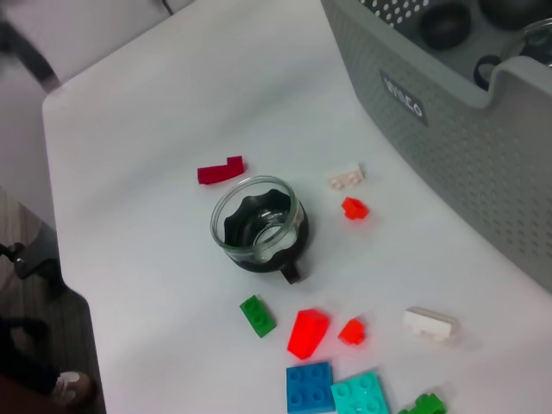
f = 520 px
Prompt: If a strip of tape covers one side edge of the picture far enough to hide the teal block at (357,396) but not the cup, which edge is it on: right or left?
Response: right

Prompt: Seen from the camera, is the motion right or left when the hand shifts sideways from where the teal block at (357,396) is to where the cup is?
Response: left

